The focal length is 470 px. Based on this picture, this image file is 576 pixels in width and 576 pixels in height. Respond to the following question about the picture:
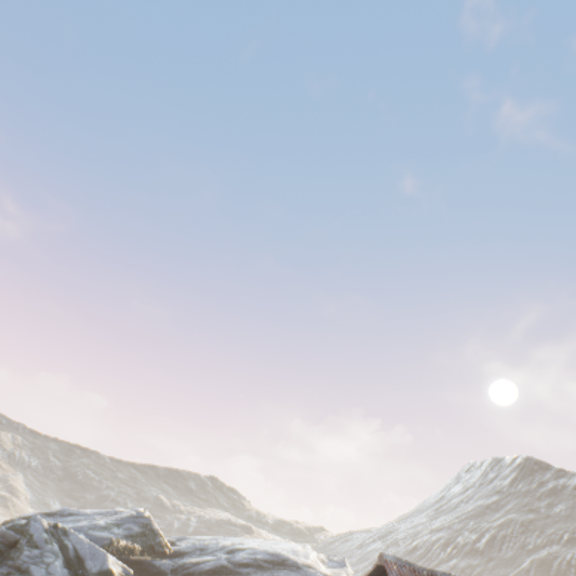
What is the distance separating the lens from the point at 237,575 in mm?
26166

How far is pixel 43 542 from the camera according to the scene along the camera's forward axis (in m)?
20.2

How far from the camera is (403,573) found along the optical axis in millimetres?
12557

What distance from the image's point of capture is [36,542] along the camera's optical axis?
20019 mm

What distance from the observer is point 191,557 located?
92.4 feet

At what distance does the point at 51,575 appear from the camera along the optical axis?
18.5 meters

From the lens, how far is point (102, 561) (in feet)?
67.5

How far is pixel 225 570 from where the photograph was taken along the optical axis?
1029 inches

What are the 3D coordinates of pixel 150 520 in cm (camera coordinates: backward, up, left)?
(-2833, -1534, 890)

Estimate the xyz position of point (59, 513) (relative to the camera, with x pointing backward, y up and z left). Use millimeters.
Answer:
(-28857, -15187, 15029)

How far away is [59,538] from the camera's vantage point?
21.0m
